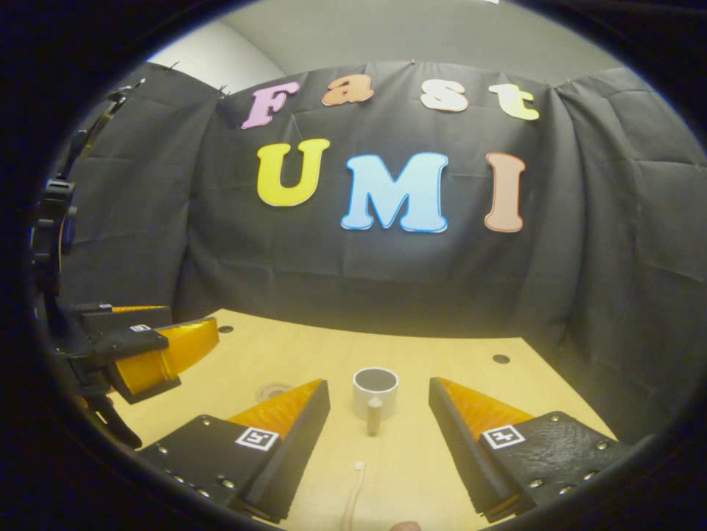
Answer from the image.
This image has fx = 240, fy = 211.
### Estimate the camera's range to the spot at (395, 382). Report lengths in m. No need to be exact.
~0.34 m

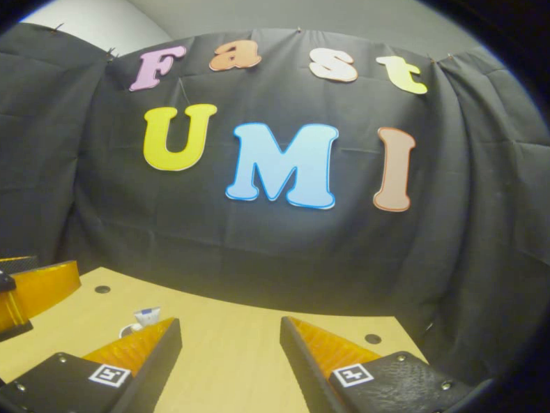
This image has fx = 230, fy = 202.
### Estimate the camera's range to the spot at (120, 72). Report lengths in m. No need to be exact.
~0.78 m

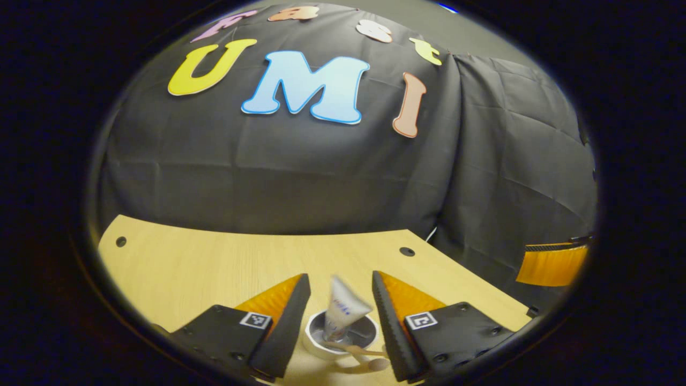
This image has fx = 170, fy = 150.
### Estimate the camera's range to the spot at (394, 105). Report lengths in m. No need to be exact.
~0.59 m

